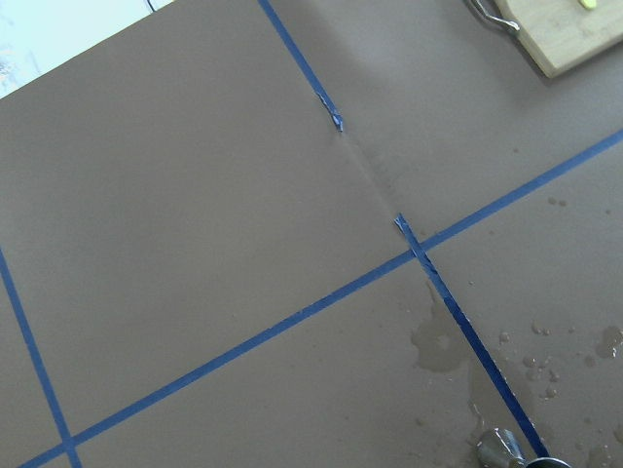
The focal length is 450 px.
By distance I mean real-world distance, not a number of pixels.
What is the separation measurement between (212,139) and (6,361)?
321mm

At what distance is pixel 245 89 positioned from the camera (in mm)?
510

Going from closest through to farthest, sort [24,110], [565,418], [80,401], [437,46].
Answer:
[565,418]
[80,401]
[437,46]
[24,110]

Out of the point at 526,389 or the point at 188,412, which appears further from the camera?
the point at 188,412

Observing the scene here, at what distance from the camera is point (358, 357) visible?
0.439 meters

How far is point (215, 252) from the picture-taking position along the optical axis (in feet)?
1.562

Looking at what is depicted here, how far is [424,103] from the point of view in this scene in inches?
19.06

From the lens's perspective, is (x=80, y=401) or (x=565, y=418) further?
(x=80, y=401)

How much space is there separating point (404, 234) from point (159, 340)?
0.273 metres

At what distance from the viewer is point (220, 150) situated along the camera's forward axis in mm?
498

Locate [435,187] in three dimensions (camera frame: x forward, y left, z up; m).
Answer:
(0.465, -0.127, 0.050)

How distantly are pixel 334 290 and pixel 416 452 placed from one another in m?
0.167

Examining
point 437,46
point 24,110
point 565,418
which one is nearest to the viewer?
point 565,418

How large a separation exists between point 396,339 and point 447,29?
340 millimetres

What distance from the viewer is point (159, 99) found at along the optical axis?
519mm

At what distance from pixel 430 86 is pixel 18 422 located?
21.91 inches

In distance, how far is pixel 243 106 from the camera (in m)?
0.506

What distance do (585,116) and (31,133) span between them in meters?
0.612

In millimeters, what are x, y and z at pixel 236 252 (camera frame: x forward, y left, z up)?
(474, 79, -16)

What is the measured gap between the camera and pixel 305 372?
17.37 inches

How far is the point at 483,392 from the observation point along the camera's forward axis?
1.379ft

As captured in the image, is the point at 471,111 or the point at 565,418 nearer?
the point at 565,418

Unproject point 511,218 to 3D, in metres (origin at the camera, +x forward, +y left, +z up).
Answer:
(0.450, -0.198, 0.017)
